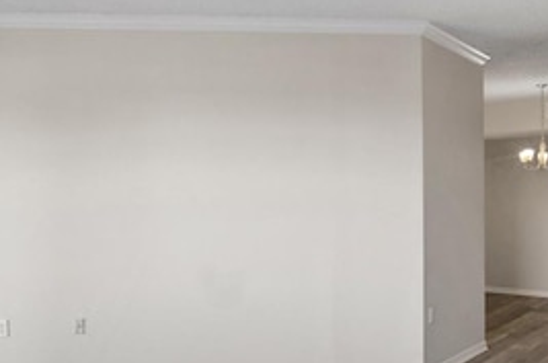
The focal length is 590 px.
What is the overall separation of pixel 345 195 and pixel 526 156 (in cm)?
397

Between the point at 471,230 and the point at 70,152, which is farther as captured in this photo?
the point at 471,230

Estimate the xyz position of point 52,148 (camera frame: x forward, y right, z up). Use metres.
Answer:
(4.05, -1.57, 0.23)

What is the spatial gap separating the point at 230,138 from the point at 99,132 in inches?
36.8

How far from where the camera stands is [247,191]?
168 inches

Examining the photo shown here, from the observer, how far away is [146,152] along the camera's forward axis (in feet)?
13.6

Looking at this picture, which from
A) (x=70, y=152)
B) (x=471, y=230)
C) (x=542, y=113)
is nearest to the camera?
(x=70, y=152)

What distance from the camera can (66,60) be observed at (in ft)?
13.5

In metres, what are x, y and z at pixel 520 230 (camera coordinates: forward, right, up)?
(8.74, 3.58, -0.73)

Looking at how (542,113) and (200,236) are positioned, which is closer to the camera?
(200,236)

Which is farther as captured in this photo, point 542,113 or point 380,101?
point 542,113

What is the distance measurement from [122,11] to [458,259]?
3281mm

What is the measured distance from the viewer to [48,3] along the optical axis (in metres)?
3.82

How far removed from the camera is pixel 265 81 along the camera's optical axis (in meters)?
4.30

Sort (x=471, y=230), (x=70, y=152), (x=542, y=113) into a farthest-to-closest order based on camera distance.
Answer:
(x=542, y=113)
(x=471, y=230)
(x=70, y=152)

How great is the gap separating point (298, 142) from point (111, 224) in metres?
1.47

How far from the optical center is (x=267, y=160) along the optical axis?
14.0ft

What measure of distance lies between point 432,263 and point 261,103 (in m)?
1.79

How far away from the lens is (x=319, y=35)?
14.3 ft

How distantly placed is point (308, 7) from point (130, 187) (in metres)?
1.76

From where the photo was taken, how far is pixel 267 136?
14.1ft

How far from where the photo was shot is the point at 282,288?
14.0 feet

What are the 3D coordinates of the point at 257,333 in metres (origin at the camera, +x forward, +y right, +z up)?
(4.22, -0.13, -1.10)
